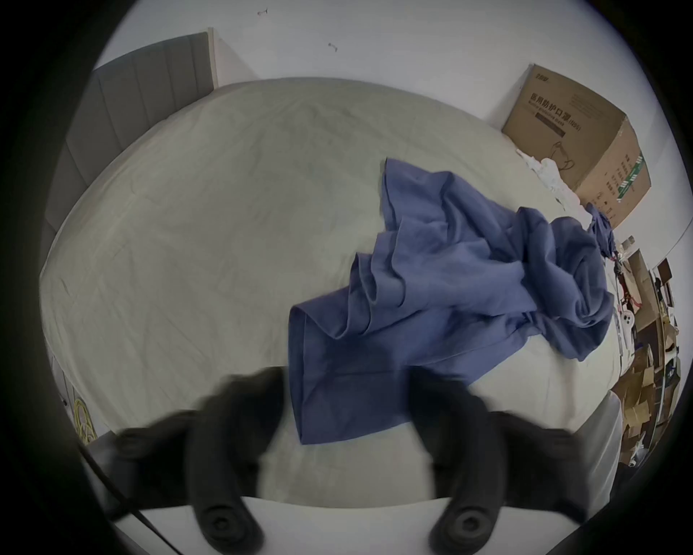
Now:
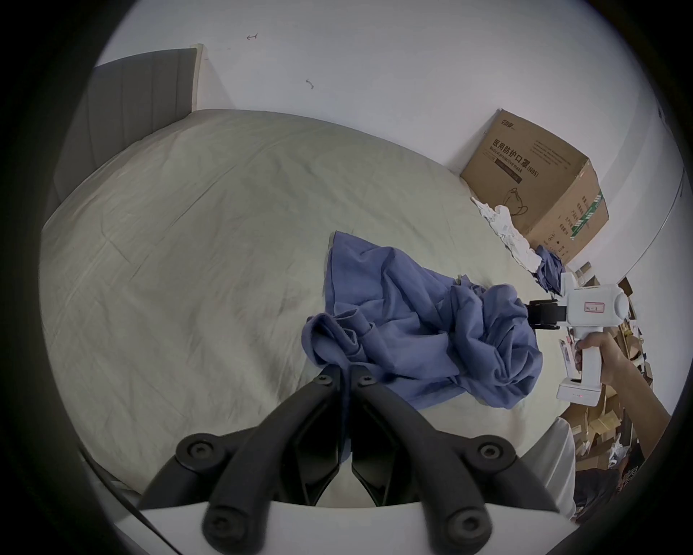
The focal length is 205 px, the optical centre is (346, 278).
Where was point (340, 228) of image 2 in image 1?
[391, 156]
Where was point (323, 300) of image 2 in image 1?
[381, 220]
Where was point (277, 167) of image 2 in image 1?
[314, 113]
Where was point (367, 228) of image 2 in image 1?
[418, 159]
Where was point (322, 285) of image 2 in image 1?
[378, 204]
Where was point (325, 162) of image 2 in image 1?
[363, 108]
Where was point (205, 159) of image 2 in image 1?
[237, 116]
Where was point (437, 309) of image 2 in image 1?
[506, 235]
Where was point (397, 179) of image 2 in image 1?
[440, 124]
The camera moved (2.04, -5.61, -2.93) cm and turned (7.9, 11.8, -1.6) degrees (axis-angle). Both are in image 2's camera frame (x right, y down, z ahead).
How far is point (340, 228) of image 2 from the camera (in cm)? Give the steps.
In image 1: (391, 156)
Lens distortion: too large to triangulate
Depth by eye ≈ 31.6 cm
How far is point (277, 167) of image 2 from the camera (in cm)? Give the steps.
In image 1: (314, 113)
Lens distortion: too large to triangulate
Depth by eye ≈ 37.8 cm
